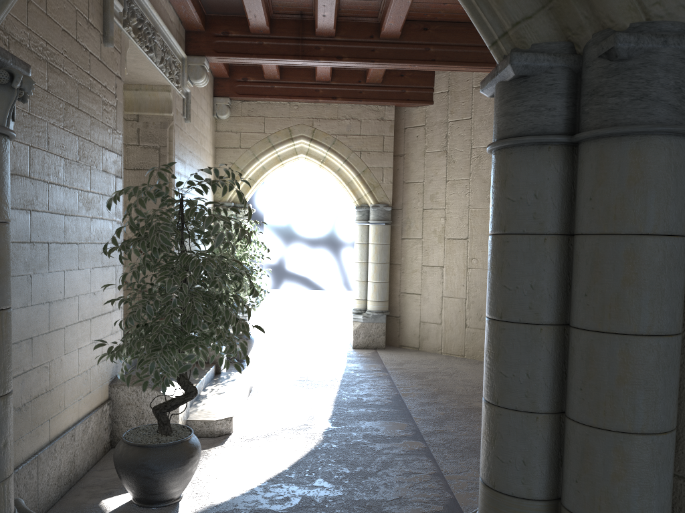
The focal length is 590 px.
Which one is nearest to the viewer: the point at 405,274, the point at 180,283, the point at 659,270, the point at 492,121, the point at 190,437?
the point at 659,270

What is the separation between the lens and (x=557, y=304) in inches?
59.8

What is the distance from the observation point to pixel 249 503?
9.34 ft

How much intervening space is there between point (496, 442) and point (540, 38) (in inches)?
41.8

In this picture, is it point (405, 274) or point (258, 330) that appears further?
point (258, 330)

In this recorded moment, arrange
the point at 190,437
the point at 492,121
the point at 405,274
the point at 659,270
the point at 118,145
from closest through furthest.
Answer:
1. the point at 659,270
2. the point at 190,437
3. the point at 118,145
4. the point at 492,121
5. the point at 405,274

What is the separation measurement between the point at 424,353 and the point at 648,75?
5867 mm

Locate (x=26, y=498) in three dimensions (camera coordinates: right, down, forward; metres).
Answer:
(-1.34, 0.91, 2.50)

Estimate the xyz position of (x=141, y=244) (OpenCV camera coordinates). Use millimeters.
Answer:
(-861, -168, 2537)

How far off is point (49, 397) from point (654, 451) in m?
2.49

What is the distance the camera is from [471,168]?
21.8 feet

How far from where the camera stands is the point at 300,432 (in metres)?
3.95

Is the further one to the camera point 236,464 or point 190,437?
point 236,464

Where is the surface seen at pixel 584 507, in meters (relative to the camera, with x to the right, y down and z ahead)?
(0.59, 0.55, 1.45)

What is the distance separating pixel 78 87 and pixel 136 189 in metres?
0.74

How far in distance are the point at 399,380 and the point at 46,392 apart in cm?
345

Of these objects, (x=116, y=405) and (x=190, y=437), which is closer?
(x=190, y=437)

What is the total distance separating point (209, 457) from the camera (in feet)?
11.3

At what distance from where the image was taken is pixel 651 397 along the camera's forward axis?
138 centimetres

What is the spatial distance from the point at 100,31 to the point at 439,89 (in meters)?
4.47

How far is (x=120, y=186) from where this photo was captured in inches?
145

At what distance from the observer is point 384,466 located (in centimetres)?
337

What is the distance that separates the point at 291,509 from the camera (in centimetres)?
279
